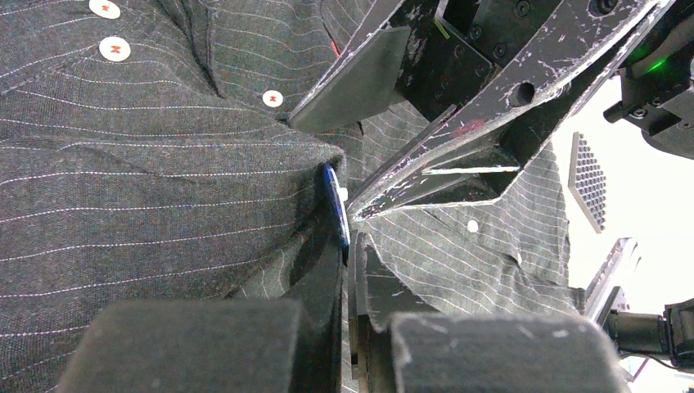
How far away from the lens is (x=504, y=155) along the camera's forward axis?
0.525 ft

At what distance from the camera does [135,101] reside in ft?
0.519

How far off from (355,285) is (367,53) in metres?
0.112

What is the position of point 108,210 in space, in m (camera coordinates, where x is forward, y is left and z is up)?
(0.123, 0.086, -0.005)

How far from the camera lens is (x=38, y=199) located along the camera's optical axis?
11.7cm

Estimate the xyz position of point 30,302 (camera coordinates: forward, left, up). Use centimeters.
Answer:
(11.2, 10.3, -3.4)

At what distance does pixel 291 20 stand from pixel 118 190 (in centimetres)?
16.3

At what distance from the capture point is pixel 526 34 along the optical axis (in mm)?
138

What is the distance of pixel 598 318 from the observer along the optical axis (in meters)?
0.532

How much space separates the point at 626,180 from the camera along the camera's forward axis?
0.738 m

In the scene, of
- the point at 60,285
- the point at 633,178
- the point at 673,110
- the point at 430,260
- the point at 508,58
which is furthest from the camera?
the point at 633,178

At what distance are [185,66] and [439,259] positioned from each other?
0.763 ft

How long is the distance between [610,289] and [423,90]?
60.4 centimetres

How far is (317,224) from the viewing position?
0.152 meters

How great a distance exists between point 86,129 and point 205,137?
51 mm

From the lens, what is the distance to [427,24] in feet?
0.547

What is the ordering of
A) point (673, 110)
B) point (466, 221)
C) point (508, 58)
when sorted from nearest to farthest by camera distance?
point (508, 58) < point (673, 110) < point (466, 221)

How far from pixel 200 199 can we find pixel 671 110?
24.1 cm

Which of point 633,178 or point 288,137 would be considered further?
point 633,178

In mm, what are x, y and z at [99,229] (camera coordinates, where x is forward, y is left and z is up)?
(121, 88, -12)

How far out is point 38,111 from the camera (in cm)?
14.4

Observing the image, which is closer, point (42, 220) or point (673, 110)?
point (42, 220)

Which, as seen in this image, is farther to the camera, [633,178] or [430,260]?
[633,178]
